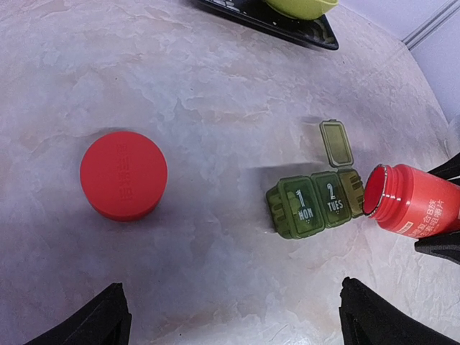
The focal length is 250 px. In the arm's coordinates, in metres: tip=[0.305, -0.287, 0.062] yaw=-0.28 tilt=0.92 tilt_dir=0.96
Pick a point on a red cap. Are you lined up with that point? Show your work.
Red cap: pixel (123, 169)
Spot straight below the gripper: (198, 290)
Gap right in the image ≈ -0.050 m
Gap up in the image ≈ 0.065 m
Image right, in the arm's axes = (cos(yaw), sin(yaw)) = (cos(-0.28), sin(-0.28)) = (0.961, -0.276)
Image up, in the arm's axes = (-sin(yaw), cos(yaw)) = (0.276, 0.961)
Move = gap right × image right + gap up × image up = -0.050 × (0.961, -0.276) + 0.065 × (0.276, 0.961) = (-0.030, 0.076) m
Goal = tip + move = (0.305, -0.287) + (-0.030, 0.076) = (0.275, -0.211) m
Length of the move = √((-0.030)² + 0.076²) = 0.082 m
Lined up (within 0.02 m)? 0.082 ≥ 0.02, so no
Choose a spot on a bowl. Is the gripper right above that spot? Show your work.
Bowl: pixel (307, 10)
Spot straight below the gripper: (198, 290)
Gap right in the image ≈ 0.105 m
Gap up in the image ≈ 0.280 m
Image right, in the arm's axes = (cos(yaw), sin(yaw)) = (cos(-0.28), sin(-0.28)) = (0.961, -0.276)
Image up, in the arm's axes = (-sin(yaw), cos(yaw)) = (0.276, 0.961)
Move = gap right × image right + gap up × image up = 0.105 × (0.961, -0.276) + 0.280 × (0.276, 0.961) = (0.178, 0.240) m
Goal = tip + move = (0.305, -0.287) + (0.178, 0.240) = (0.483, -0.047) m
Length of the move = √(0.178² + 0.240²) = 0.299 m
Lined up (within 0.02 m)? 0.299 ≥ 0.02, so no
